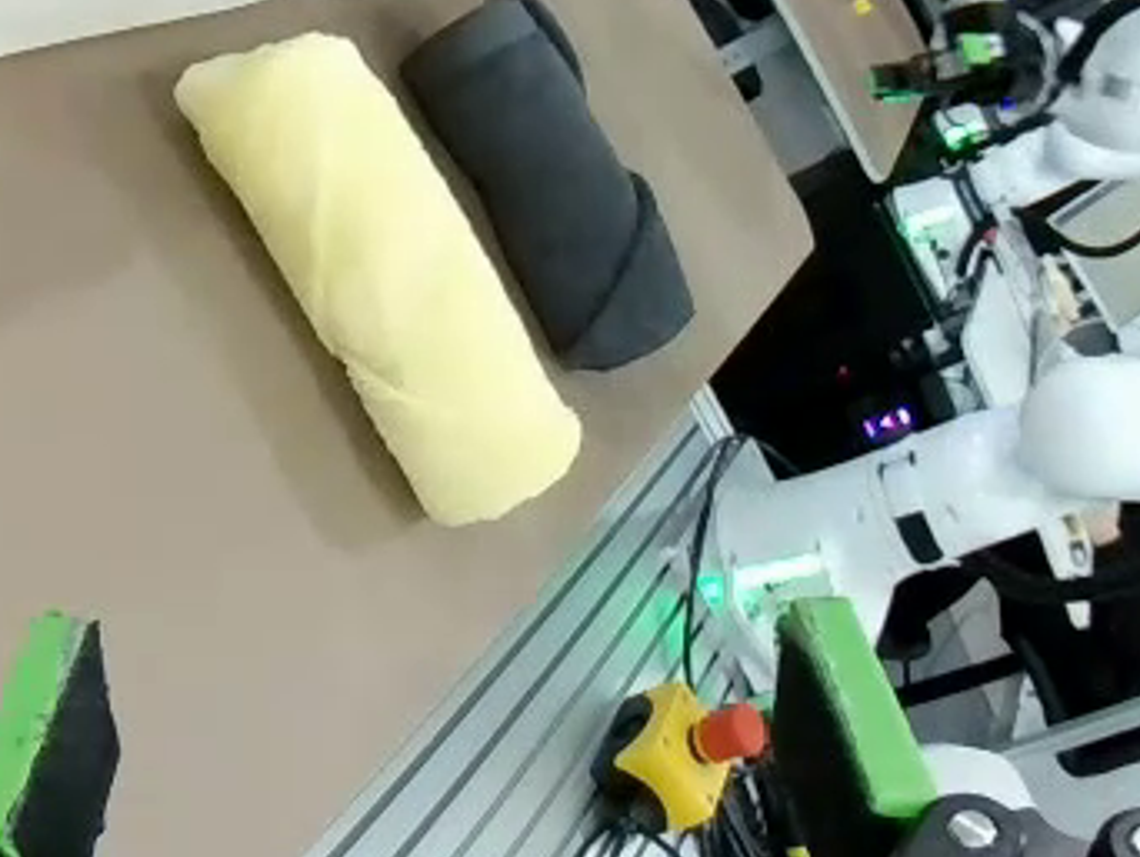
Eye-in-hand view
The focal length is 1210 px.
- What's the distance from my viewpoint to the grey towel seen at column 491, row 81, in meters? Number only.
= 0.622
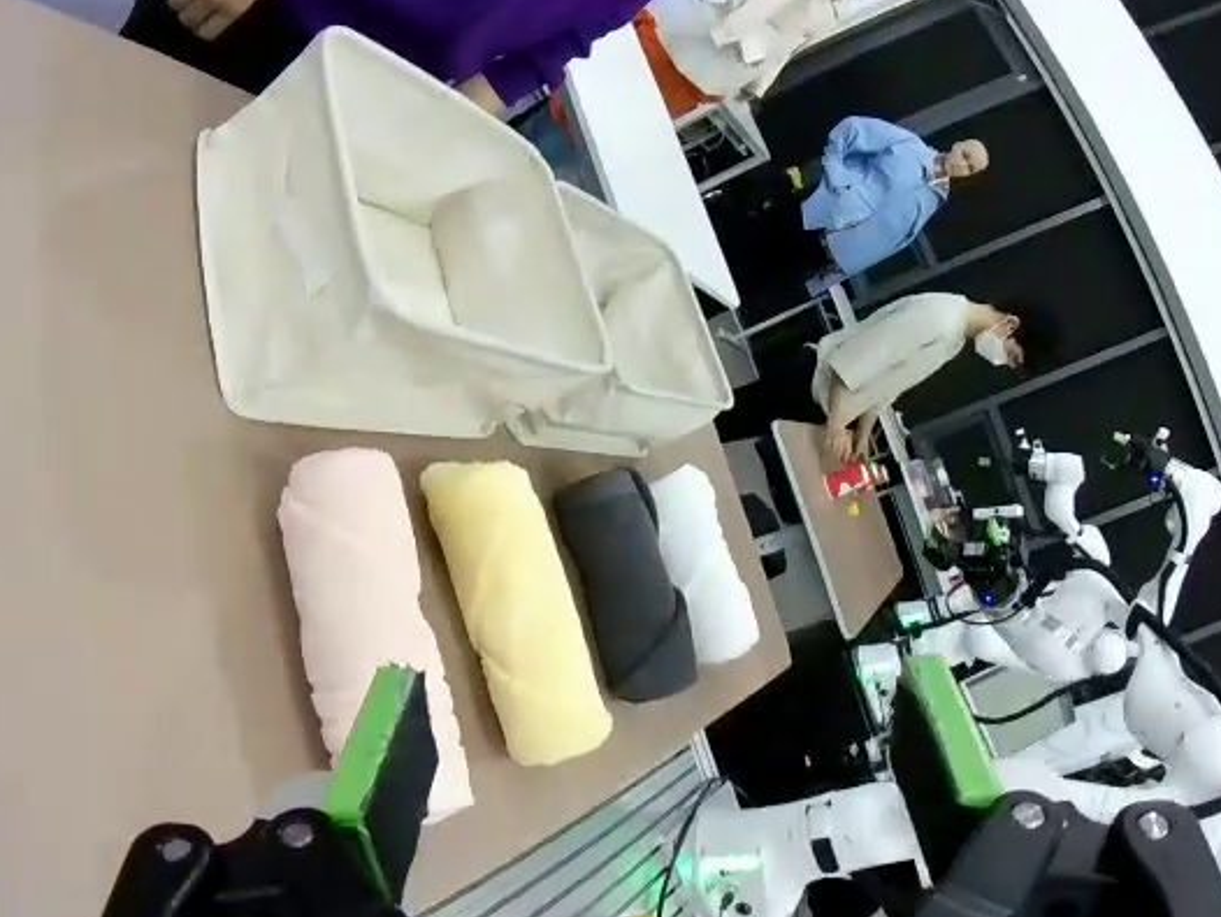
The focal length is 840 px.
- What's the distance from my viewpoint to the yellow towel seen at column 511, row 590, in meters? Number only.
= 0.564
